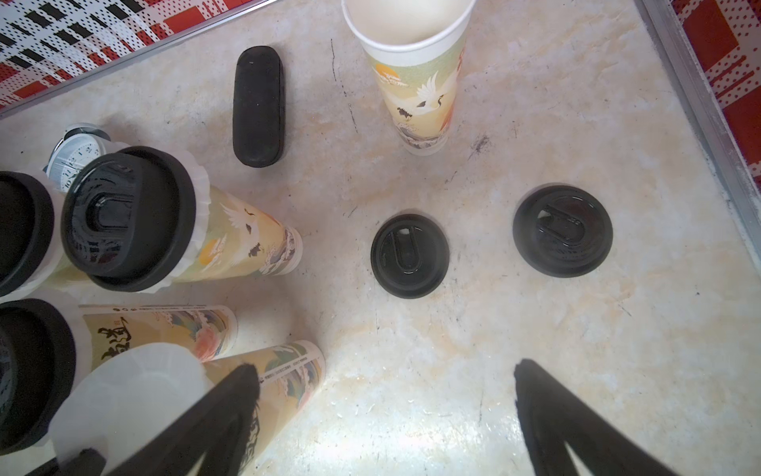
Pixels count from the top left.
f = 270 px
would 0.01 m of forward travel leave the gripper short of the paper-covered cup at pixel (135, 387)
yes

In the image, to point at the paper-covered cup at pixel (135, 387), up or down for the end effector?
down

How much farther forward along the gripper's axis is the black oblong case at pixel (259, 106) than the fingertips?
about 0.318 m

What lateral offset do the fingertips have to make up to be aligned with the black oblong case at pixel (259, 106)?
left: 0.165 m

